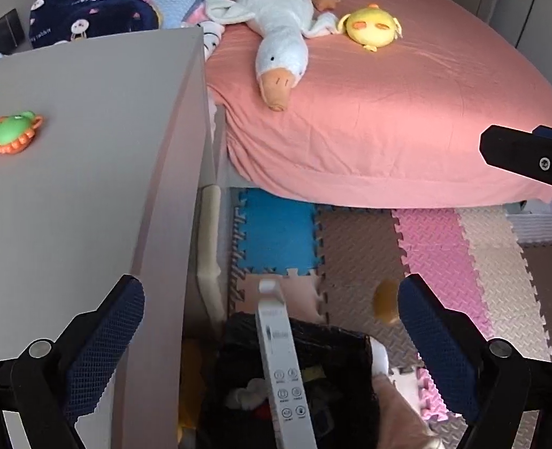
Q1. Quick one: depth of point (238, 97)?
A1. About 781 millimeters

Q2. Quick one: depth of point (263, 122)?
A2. About 821 millimeters

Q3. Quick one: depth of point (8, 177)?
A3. About 210 millimeters

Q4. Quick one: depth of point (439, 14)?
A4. About 1342 millimeters

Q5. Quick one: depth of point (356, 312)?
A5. About 935 millimeters

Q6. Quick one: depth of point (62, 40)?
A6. About 484 millimeters

